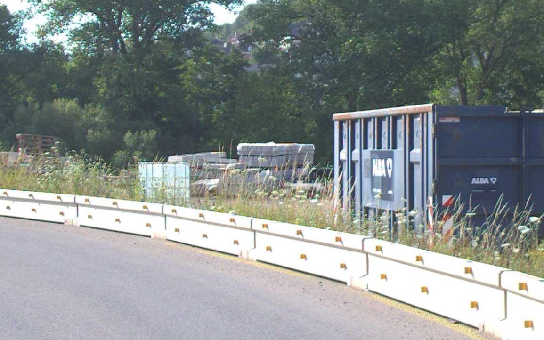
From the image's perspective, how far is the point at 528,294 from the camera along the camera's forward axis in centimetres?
1179

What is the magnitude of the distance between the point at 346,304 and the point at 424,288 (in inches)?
28.4

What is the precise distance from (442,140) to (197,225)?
370 centimetres

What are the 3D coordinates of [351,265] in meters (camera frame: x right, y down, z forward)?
(0.81, 0.97, 16.61)

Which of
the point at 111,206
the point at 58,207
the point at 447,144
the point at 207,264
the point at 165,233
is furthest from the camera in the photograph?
the point at 58,207

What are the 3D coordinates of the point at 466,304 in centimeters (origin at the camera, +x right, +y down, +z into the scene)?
(162, 111, 1341)

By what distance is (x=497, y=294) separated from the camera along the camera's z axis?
12.7 meters

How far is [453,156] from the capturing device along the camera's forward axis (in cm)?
2160

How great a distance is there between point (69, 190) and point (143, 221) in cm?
397

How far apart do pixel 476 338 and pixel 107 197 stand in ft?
49.2

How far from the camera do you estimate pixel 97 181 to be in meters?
29.1

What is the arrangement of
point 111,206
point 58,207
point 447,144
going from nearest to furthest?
1. point 447,144
2. point 111,206
3. point 58,207

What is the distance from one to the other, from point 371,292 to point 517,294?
3947 mm

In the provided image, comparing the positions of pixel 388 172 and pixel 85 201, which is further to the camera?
pixel 85 201

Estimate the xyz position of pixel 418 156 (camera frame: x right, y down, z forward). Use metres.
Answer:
(2.11, -0.20, 23.15)

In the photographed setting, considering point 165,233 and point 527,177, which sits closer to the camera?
point 527,177

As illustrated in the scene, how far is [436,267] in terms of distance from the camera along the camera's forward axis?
14.2 metres

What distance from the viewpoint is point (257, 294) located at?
15.8 m

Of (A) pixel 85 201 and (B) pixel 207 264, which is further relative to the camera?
(A) pixel 85 201

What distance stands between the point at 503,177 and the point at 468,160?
534mm

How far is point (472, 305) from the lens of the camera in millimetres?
13312

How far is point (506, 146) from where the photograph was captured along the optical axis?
2172 cm

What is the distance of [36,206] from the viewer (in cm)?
2975
